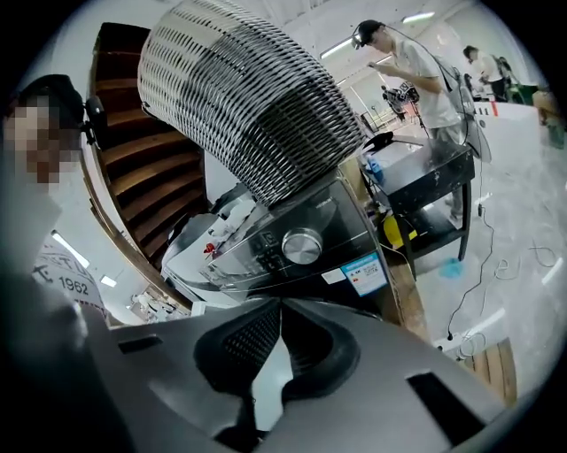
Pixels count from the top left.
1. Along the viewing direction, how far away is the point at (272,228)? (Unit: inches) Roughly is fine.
~8 inches
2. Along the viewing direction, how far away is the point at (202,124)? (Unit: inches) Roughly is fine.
~7 inches
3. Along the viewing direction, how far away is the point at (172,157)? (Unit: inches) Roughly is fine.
~45 inches
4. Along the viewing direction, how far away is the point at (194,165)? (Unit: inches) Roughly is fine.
~59 inches
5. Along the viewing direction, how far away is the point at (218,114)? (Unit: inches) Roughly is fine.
~6 inches
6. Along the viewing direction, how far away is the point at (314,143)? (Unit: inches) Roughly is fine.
~7 inches
